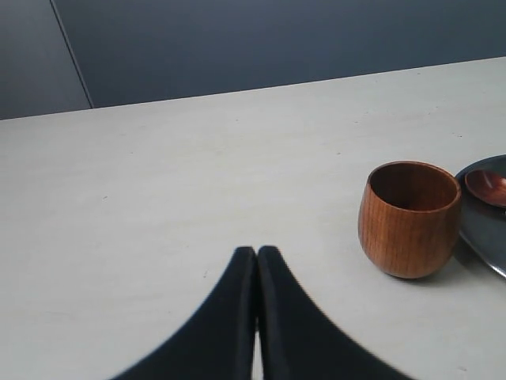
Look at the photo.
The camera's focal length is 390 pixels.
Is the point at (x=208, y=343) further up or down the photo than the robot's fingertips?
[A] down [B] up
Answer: A
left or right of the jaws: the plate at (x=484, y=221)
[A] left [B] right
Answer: B
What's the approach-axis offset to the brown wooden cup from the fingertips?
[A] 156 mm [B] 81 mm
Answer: A
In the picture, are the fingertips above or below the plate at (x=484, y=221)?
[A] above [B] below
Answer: B
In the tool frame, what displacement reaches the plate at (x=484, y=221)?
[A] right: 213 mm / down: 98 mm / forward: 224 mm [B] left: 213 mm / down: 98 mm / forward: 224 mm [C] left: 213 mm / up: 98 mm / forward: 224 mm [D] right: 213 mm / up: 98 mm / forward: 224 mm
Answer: A
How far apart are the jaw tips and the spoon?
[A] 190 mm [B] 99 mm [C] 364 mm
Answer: C
